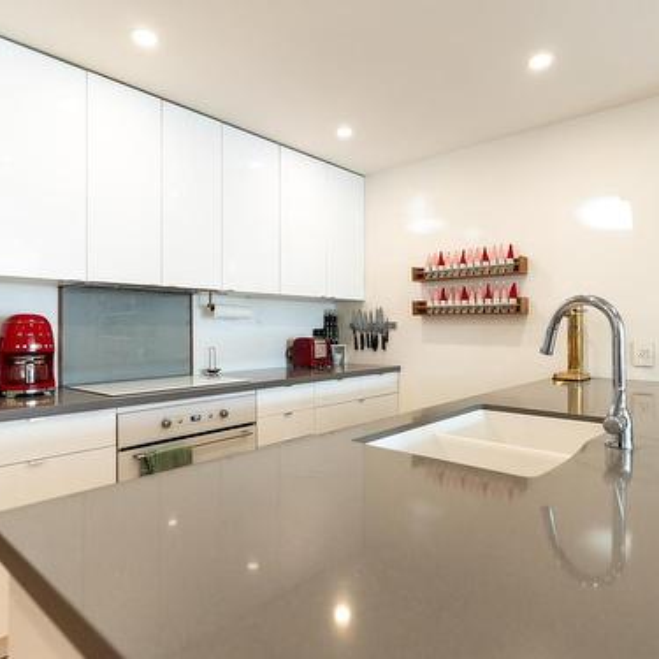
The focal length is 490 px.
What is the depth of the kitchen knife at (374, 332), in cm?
354.3
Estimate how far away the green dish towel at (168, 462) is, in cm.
203.5
